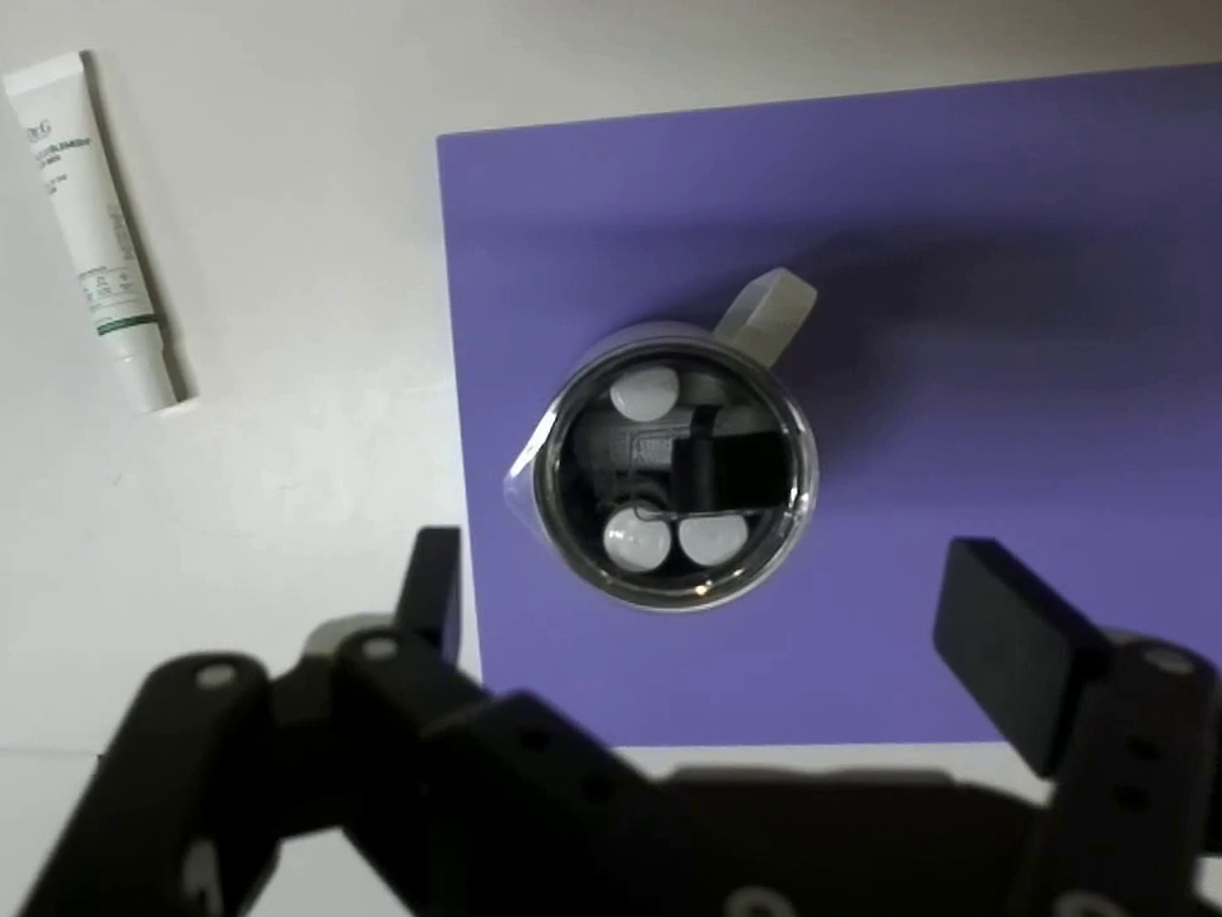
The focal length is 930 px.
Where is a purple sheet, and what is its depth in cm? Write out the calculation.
Position in the image: (1055, 237)
Endpoints: (888, 94), (945, 740)
Apparent size = sqrt((945 - 888)^2 + (740 - 94)^2) = 649 px
Actual size ≈ 26.1 cm
Distance from the camera = focal length * actual size / apparent size = 930 * 26.1 / 649 = 37.4 cm
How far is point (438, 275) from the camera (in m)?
0.376
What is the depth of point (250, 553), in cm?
40.9
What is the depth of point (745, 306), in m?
0.315
